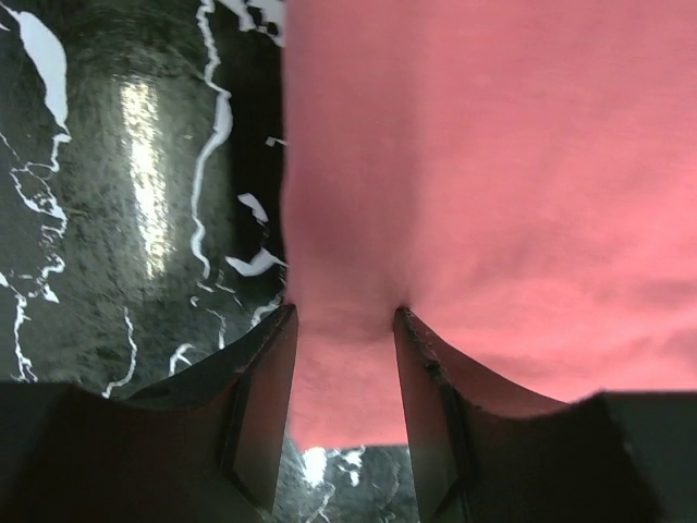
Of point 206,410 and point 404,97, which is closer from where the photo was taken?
point 206,410

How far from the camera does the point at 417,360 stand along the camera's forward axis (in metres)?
0.11

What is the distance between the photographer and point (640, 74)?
4.48 inches

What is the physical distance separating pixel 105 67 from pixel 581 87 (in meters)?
0.13

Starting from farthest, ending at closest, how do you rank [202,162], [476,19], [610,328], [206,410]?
[610,328] → [202,162] → [476,19] → [206,410]

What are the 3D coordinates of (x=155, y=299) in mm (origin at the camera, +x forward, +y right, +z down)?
(146, -67, 12)

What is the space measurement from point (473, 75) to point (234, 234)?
0.09 meters

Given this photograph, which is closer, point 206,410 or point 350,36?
point 206,410

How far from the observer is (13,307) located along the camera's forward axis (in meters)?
0.14

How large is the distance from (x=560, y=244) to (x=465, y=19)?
7.3cm

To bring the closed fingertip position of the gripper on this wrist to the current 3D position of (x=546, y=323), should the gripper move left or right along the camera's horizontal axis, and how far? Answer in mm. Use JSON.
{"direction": "right", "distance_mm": 71}

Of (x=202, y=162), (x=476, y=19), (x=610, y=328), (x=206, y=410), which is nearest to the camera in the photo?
(x=206, y=410)

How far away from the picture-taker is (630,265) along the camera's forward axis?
140mm

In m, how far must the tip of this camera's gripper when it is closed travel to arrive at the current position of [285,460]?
0.09

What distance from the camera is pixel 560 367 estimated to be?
0.16m

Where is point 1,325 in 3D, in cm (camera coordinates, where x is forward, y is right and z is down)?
(14.0, -11.6, 2.0)

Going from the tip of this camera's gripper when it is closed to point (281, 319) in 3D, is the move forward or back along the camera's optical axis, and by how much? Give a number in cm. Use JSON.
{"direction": "back", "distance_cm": 2.0}

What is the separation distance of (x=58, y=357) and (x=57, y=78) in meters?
0.10

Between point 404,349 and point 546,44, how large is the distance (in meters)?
0.09

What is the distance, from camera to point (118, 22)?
0.11m

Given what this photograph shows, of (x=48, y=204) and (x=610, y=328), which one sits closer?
(x=48, y=204)

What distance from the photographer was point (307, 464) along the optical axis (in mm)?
203

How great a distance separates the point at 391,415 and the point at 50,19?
6.52 inches

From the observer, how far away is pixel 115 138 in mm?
120

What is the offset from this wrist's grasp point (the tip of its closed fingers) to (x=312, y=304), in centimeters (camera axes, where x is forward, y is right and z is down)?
(-0.5, -1.1, -0.6)

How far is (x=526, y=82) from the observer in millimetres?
114

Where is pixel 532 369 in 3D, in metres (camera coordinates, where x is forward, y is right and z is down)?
(0.159, 0.069, 0.039)
